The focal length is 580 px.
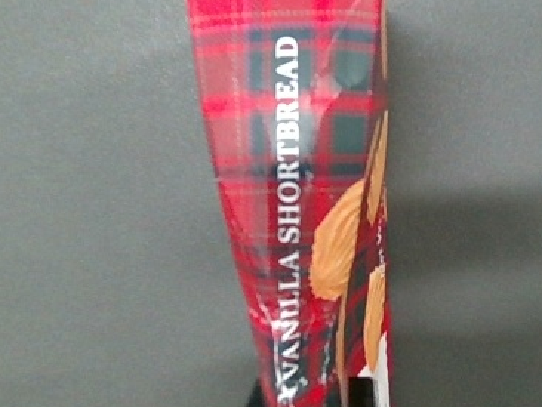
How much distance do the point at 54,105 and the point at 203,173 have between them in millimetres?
63

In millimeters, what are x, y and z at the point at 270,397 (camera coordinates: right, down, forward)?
(0, 43, 127)

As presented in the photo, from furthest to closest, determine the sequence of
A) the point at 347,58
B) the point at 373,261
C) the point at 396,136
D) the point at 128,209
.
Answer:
the point at 128,209 → the point at 396,136 → the point at 373,261 → the point at 347,58

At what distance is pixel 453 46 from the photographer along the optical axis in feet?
0.687

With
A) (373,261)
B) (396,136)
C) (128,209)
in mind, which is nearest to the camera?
(373,261)

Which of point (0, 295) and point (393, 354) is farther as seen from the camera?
point (0, 295)

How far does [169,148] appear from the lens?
232 millimetres

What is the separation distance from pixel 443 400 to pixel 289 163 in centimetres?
16.0

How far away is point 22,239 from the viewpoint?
0.810ft

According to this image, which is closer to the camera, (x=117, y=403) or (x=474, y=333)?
(x=474, y=333)

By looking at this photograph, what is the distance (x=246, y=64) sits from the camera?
0.116 m

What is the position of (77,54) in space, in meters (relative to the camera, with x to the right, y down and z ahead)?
(-0.072, -0.057, 0.232)

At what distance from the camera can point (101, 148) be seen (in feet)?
0.775

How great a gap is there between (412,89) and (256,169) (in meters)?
0.117

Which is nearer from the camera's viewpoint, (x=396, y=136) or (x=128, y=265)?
(x=396, y=136)

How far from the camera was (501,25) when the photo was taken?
0.674ft

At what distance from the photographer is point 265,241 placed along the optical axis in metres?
0.120

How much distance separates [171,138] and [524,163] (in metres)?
0.138

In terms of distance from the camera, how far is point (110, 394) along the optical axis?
25.2 cm

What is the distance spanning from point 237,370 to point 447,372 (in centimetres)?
8.7

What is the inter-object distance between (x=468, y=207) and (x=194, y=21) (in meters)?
0.140

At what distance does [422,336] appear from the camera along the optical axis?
0.745 feet

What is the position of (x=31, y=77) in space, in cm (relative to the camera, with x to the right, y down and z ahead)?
(-9.0, -4.8, 23.6)
